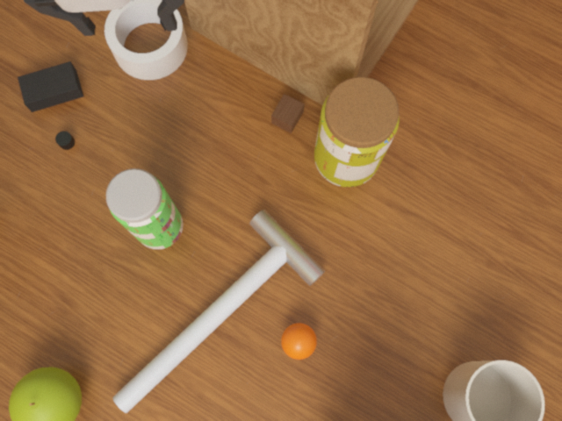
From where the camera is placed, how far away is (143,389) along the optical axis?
0.71m

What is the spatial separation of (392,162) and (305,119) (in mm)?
132

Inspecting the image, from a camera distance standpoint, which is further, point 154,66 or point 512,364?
point 154,66

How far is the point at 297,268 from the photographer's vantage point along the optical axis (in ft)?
2.47

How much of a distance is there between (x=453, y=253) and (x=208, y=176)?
335 millimetres

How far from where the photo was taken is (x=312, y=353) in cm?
72.2

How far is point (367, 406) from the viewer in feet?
2.40

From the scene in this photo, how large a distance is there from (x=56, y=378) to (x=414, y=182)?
0.50 metres

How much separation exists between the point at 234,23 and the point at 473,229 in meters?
0.41

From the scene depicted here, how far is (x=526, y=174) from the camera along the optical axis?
31.81 inches

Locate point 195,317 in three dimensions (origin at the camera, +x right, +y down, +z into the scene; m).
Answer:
(-0.107, 0.134, 0.757)

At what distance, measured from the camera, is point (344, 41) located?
656mm

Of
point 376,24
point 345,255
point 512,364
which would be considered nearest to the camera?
point 512,364

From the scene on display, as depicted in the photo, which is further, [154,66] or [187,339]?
[154,66]

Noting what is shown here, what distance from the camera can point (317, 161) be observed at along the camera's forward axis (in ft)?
2.57

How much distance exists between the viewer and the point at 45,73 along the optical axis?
81.0 cm

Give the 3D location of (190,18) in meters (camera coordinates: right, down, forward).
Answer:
(-0.125, -0.264, 0.833)
